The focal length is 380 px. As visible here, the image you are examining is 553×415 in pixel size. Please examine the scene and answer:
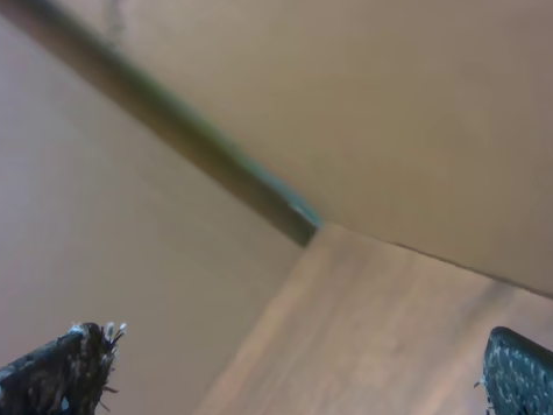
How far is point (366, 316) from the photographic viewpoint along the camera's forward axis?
48.9 cm

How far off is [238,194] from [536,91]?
0.55 m

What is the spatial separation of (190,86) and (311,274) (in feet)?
1.15

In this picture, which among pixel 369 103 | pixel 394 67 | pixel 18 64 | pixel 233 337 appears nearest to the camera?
pixel 394 67

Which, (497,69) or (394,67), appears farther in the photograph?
(394,67)

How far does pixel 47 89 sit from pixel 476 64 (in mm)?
573

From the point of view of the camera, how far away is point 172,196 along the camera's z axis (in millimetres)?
630

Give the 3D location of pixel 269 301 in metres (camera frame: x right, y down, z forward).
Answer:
(-0.011, 0.172, 0.697)

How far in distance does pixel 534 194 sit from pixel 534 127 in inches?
2.31

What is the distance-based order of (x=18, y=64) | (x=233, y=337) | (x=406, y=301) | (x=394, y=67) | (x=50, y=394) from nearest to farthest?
1. (x=50, y=394)
2. (x=394, y=67)
3. (x=406, y=301)
4. (x=18, y=64)
5. (x=233, y=337)

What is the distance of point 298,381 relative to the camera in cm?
51.4

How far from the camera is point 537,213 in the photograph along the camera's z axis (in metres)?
0.22

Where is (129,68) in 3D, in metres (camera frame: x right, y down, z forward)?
(-0.220, -0.210, 0.584)

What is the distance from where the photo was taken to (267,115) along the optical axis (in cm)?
40.3

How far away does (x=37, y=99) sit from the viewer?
0.55m

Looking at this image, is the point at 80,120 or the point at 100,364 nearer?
the point at 100,364

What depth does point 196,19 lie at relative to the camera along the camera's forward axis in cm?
31.1

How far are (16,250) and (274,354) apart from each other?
40.2 centimetres

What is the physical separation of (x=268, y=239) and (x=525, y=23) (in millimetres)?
596

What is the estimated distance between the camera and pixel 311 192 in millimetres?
563

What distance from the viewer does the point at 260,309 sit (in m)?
0.70

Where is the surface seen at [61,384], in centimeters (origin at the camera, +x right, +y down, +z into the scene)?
(-4.2, 3.4, 7.6)

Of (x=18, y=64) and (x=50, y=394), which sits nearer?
(x=50, y=394)
